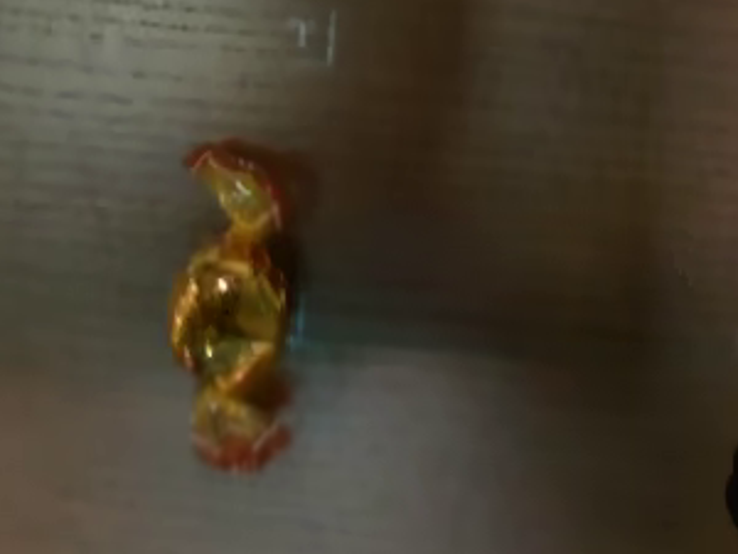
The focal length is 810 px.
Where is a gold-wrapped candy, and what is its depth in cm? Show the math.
Pixel: (230, 313)
Edge pixels: (231, 141), (231, 469)
Size in the image = 469 - 141 = 328 px
Physical size ≈ 5.8 cm
Depth = focal length · physical size / size in the image = 810 · 5.8 / 328 = 14.3 cm
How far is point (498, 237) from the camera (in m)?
0.142
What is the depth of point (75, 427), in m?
0.147
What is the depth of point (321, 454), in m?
0.149
